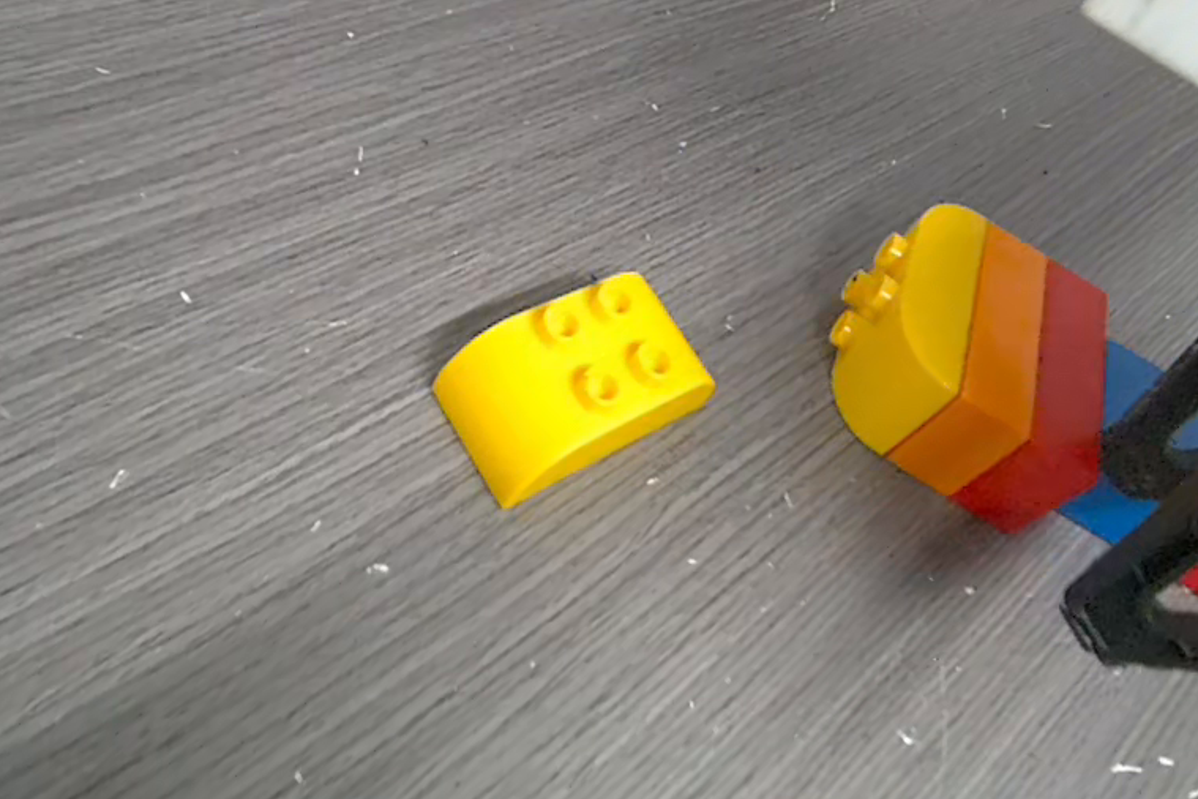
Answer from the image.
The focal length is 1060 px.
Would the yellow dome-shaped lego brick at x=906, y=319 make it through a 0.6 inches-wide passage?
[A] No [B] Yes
A
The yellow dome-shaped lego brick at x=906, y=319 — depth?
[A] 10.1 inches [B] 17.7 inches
A
